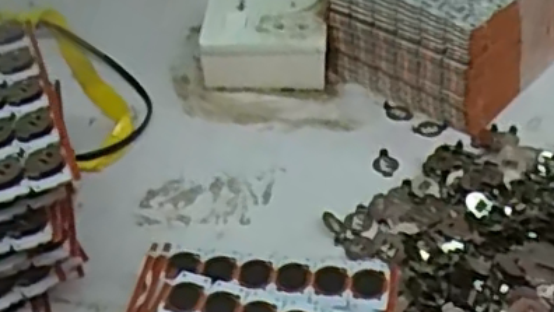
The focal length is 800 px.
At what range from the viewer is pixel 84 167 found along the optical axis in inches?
19.74

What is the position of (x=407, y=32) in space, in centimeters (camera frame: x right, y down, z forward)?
(8.4, -7.9, 50.6)

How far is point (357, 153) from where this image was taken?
50.7cm

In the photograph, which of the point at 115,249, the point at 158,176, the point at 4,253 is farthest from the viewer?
the point at 158,176

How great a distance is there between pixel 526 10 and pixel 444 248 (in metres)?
0.187

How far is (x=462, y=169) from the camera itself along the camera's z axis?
1.574 ft

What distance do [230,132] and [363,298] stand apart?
0.191 m

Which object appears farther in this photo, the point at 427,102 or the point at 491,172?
the point at 427,102

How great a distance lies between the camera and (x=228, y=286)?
15.11 inches

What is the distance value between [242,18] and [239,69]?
0.036 m

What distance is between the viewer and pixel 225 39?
1.796 ft

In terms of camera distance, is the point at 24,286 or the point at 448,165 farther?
the point at 448,165

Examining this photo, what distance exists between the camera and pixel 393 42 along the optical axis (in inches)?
20.35

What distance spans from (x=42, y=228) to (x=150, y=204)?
11.9cm

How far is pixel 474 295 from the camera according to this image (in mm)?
394

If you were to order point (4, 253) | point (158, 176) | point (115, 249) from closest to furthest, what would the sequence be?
point (4, 253) → point (115, 249) → point (158, 176)

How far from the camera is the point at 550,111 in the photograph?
0.533m

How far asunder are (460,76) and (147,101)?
0.707ft

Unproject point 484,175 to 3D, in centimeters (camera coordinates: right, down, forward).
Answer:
(12.3, 1.2, 47.0)

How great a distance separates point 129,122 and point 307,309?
8.62 inches

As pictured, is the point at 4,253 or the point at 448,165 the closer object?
the point at 4,253

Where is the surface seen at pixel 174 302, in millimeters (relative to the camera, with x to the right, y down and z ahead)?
(-48, 68, 374)

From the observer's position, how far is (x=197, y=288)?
1.249 ft
